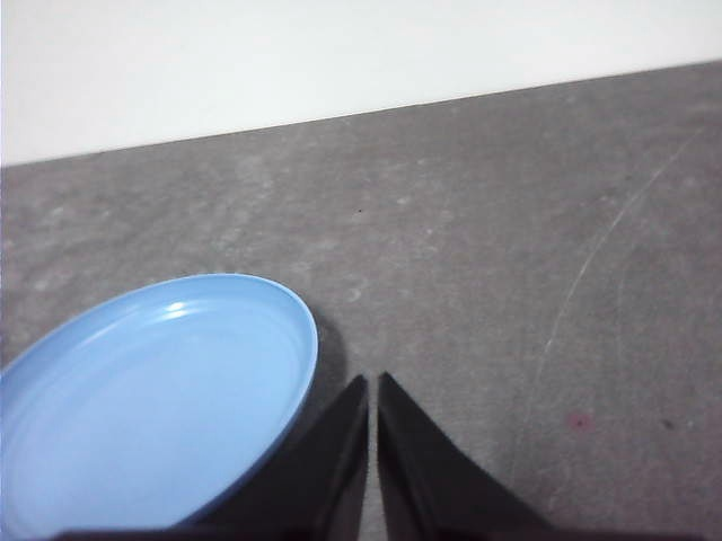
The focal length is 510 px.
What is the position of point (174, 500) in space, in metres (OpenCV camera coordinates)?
(-0.092, 0.110, 0.242)

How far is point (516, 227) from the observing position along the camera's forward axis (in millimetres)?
394

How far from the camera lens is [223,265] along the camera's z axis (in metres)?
0.424

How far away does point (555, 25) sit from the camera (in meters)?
0.622

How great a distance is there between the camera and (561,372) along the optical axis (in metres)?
0.268

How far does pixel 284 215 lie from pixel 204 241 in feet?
0.251

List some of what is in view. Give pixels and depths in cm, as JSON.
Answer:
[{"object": "blue plate", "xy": [159, 395], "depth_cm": 30.2}]

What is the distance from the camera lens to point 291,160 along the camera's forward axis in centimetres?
60.1

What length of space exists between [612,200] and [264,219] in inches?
11.89

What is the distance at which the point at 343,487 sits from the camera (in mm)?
83

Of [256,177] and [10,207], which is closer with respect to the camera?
[256,177]

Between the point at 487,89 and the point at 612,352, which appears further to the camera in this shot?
the point at 487,89

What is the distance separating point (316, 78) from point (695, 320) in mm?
546

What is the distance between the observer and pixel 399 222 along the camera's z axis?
433mm

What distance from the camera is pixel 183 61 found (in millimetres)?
676

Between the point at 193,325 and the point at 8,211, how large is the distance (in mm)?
440

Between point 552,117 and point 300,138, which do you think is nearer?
point 552,117

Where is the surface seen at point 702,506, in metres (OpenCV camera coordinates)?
(0.131, 0.094, 0.200)
